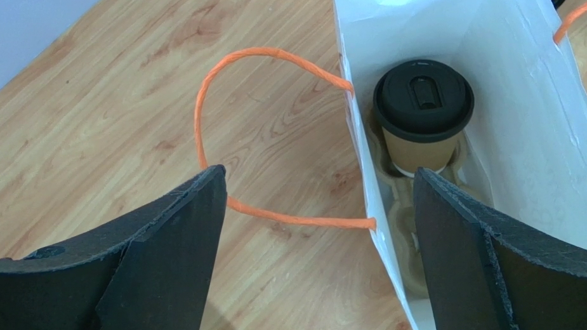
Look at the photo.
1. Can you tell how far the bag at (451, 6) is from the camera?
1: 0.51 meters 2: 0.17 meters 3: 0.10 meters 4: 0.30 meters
4: 0.30 meters
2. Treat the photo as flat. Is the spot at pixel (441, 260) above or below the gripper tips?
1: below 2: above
1: below
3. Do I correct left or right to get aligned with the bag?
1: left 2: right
2: right
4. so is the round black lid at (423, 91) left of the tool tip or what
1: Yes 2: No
2: No
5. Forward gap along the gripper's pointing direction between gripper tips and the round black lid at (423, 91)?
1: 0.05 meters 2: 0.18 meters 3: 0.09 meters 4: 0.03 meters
2: 0.18 meters
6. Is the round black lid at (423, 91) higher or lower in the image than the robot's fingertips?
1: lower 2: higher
2: higher
